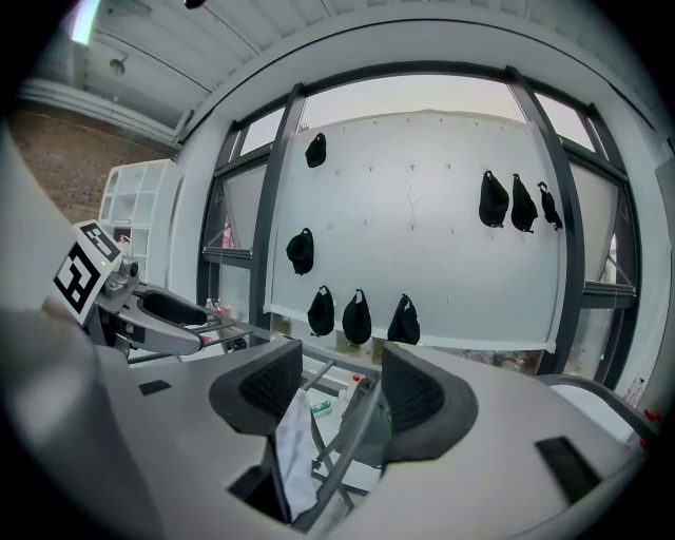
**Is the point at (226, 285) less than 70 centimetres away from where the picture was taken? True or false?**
False.

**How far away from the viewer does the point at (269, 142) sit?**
Somewhere near 95.3 centimetres.

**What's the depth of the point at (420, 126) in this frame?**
The depth is 64.9 centimetres.

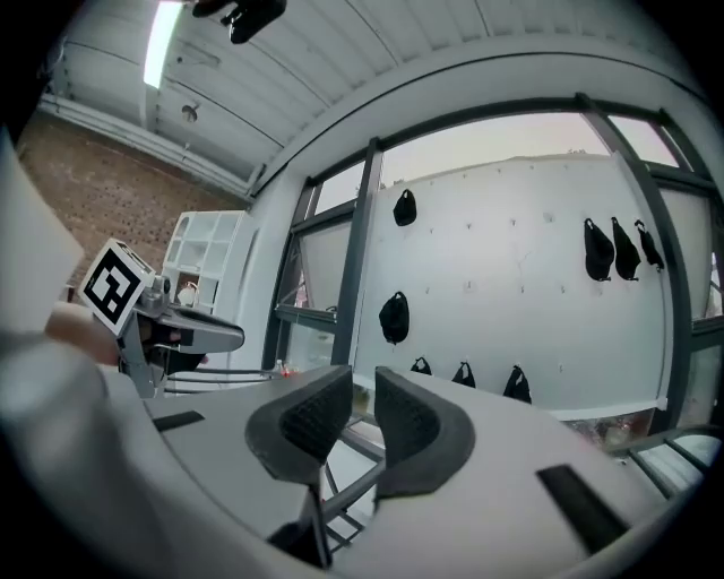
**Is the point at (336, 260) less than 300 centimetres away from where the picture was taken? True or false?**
True.

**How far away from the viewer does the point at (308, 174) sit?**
Somewhere near 175.5 centimetres.

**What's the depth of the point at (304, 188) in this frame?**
The depth is 173.6 centimetres.

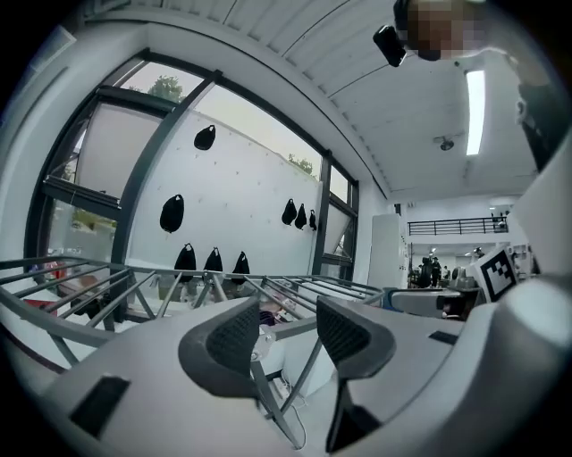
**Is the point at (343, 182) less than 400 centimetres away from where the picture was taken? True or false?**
True.

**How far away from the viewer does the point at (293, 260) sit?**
Somewhere near 135.2 centimetres.

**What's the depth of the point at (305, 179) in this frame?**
The depth is 150.4 centimetres.

